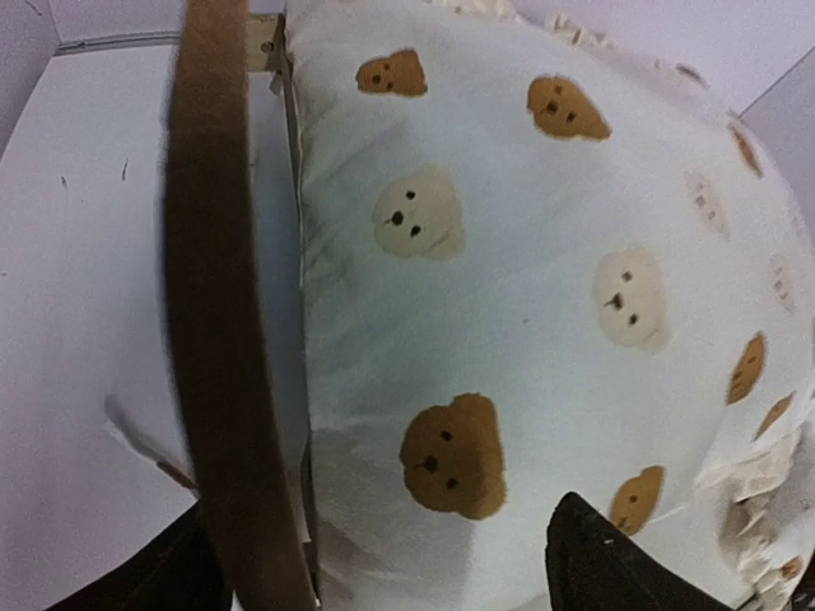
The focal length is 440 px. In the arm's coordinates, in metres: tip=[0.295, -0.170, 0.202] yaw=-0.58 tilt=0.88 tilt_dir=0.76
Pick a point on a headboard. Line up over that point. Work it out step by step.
Headboard: pixel (217, 318)
Going straight down, the gripper lands at: (356, 508)
Offset right in the image ≈ -0.036 m
Offset up in the image ≈ 0.029 m
Image right, in the arm's axes = (cos(yaw), sin(yaw)) = (cos(-0.58), sin(-0.58)) = (0.836, -0.548)
Image up, in the arm's axes = (-sin(yaw), cos(yaw)) = (0.548, 0.836)
Move = offset right · image right + offset up · image up = -0.036 · (0.836, -0.548) + 0.029 · (0.548, 0.836) = (-0.014, 0.044) m
New position = tip + move = (0.295, -0.170) + (-0.014, 0.044) = (0.281, -0.126) m
Distance to move = √((-0.014)² + 0.044²) = 0.046 m
Lined up to begin with (within 0.02 m)? 0.046 ≥ 0.02, so no
